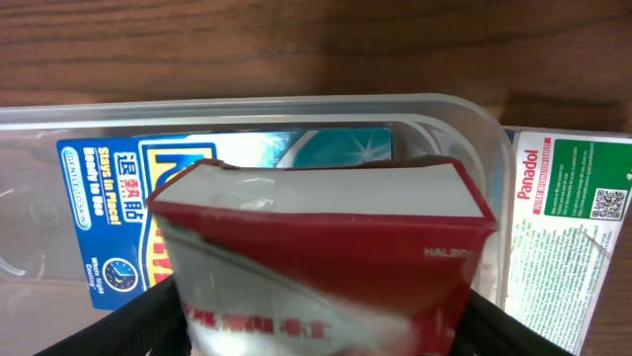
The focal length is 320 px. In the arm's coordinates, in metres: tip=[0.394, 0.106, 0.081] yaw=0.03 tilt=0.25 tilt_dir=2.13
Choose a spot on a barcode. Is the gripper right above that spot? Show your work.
Barcode: pixel (608, 204)
Where the gripper would land: (312, 294)
Offset right in the image ≈ 0.122 m
Offset up in the image ≈ 0.013 m
Image right, in the arm's axes = (cos(yaw), sin(yaw)) = (cos(0.03), sin(0.03)) = (1.000, 0.030)
Image up, in the arm's axes = (-sin(yaw), cos(yaw)) = (-0.030, 1.000)
Move = offset right · image right + offset up · image up = 0.122 · (1.000, 0.030) + 0.013 · (-0.030, 1.000) = (0.122, 0.017) m
New position = tip + move = (0.394, 0.106) + (0.122, 0.017) = (0.516, 0.123) m
Length of the move = √(0.122² + 0.017²) = 0.123 m
Lined up (within 0.02 m)? 0.123 ≥ 0.02, so no
